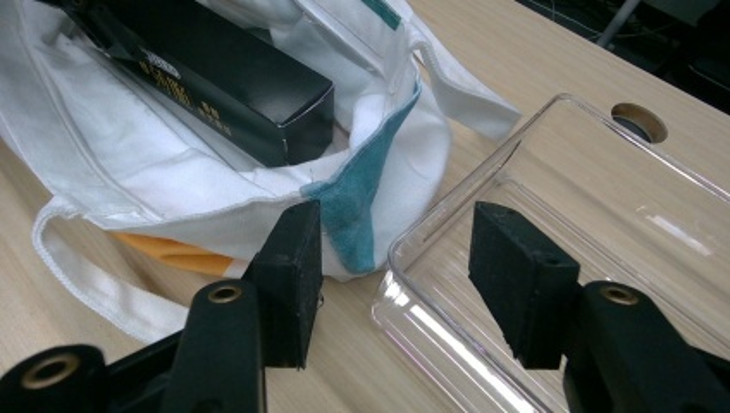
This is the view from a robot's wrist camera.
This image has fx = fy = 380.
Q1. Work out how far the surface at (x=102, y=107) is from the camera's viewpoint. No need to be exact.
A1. Depth: 23 cm.

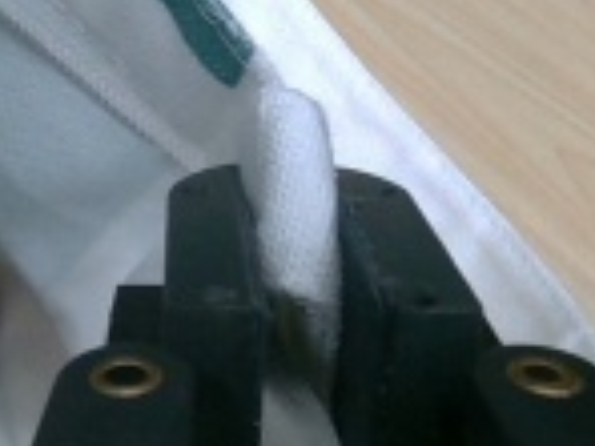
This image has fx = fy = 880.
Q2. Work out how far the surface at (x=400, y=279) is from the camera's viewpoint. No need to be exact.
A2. Depth: 8 cm.

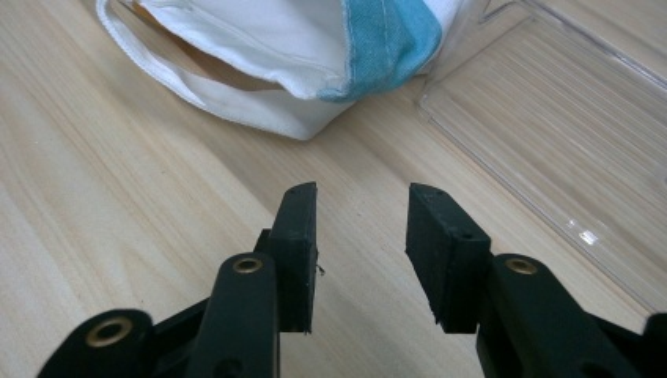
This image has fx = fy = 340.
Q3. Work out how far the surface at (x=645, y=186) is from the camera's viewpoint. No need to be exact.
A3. Depth: 18 cm.

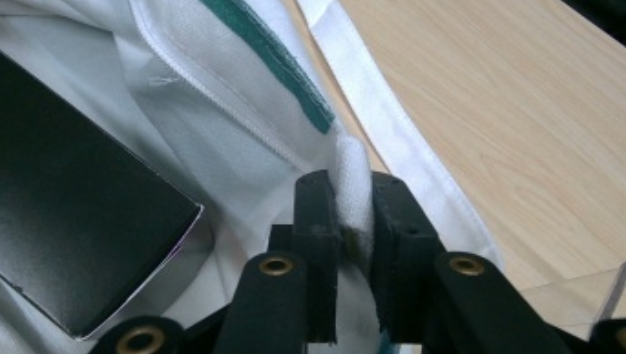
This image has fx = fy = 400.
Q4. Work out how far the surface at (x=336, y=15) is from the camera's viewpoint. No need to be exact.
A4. Depth: 24 cm.

